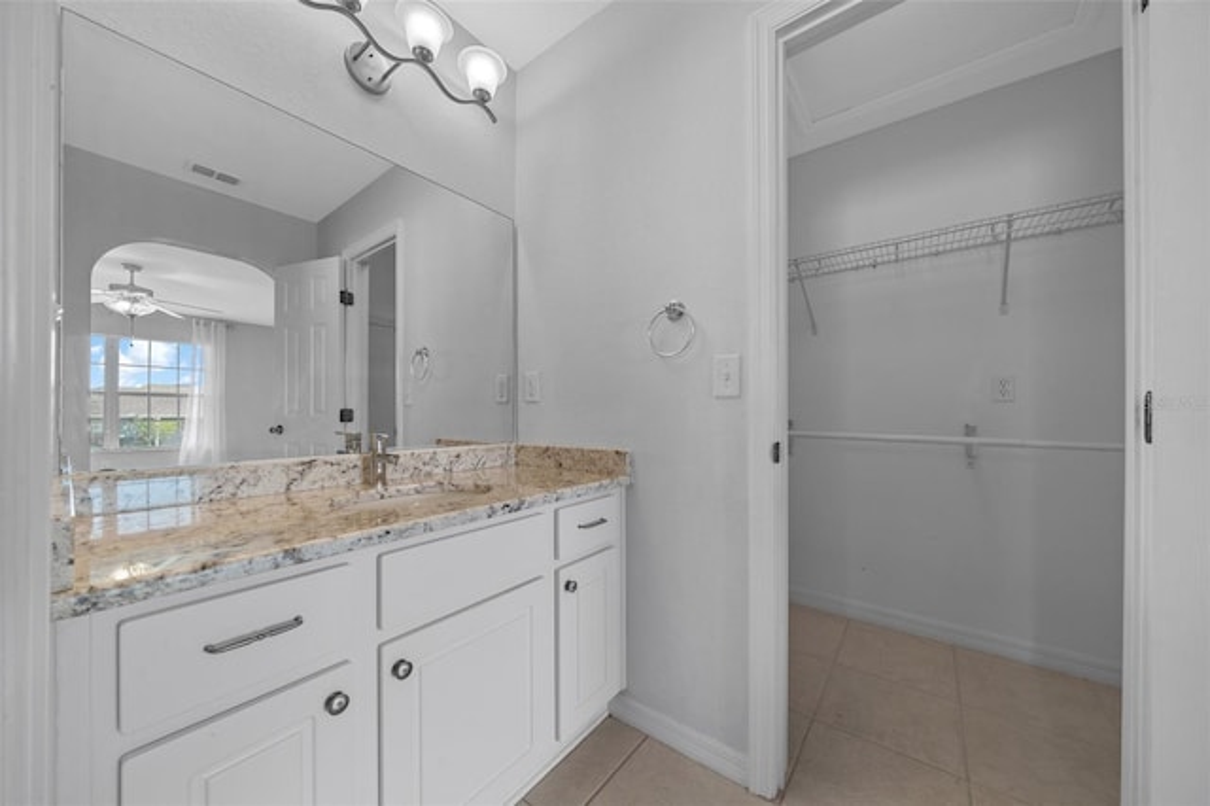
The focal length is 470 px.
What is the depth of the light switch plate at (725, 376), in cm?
137.6
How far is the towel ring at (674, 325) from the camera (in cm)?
147.1
